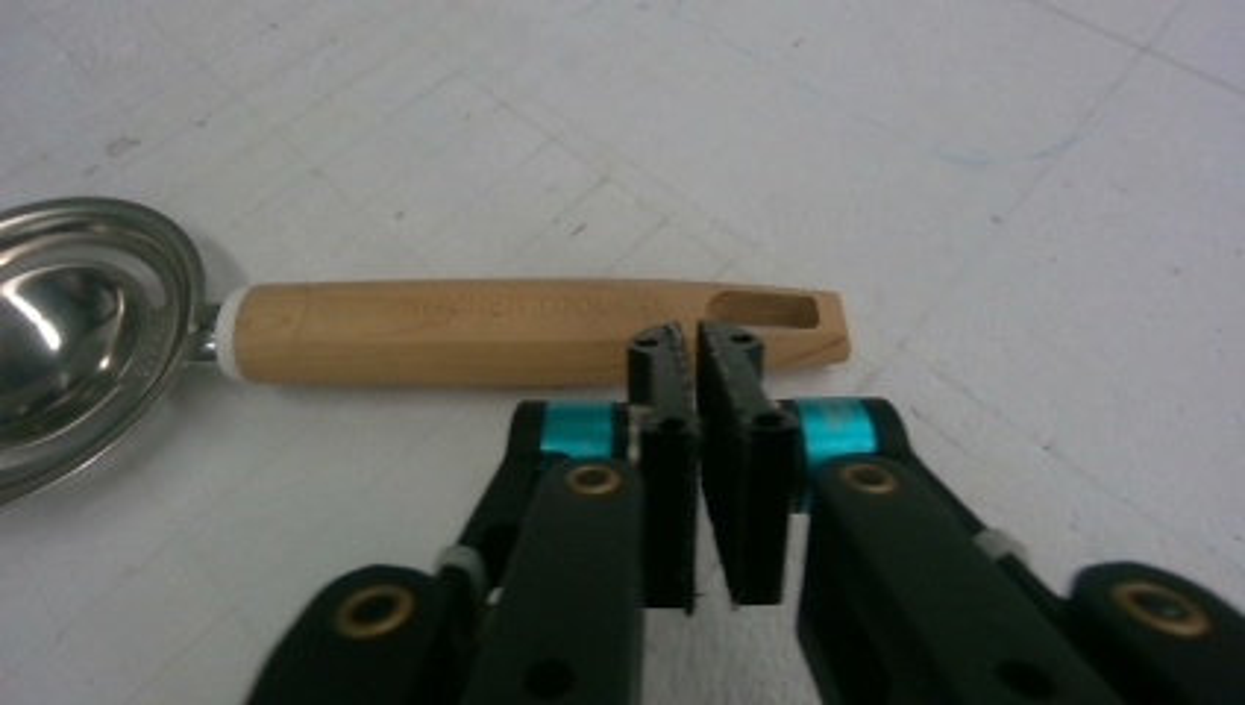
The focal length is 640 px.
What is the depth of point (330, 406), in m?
0.133
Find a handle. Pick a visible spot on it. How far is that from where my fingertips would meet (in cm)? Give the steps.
Where the fingertips would meet: pixel (672, 389), depth ≈ 11.2 cm
Handle: pixel (485, 333), depth ≈ 12.2 cm
Ahead = object depth − fingertip depth = 12.2 − 11.2 = 1.0 cm
Right of the fingertips ≈ -3.5 cm
Down from the fingertips ≈ -1.0 cm
Total distance = √(ahead² + right² + down²) = √(1.0² + (-3.5)² + (-1.0)²) = 3.8 cm
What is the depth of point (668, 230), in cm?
15.2
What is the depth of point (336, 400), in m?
0.134
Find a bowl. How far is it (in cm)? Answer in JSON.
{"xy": [71, 345], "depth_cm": 12.9}
